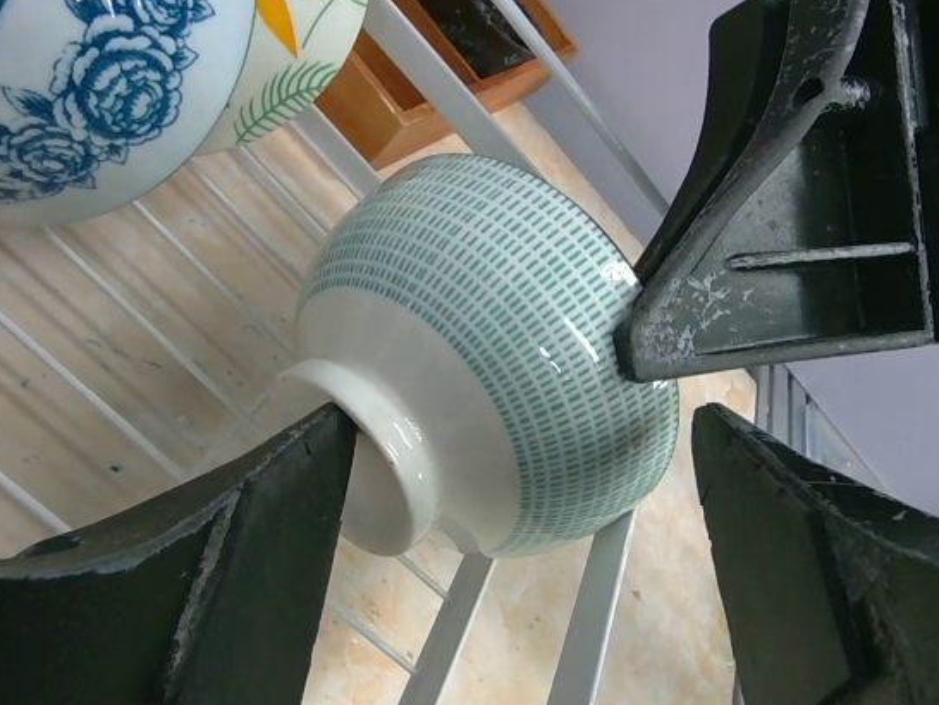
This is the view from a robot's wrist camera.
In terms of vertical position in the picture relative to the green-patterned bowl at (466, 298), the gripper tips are further down.
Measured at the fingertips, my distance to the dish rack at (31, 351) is 6 in.
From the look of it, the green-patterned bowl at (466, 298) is 5 in from the camera.
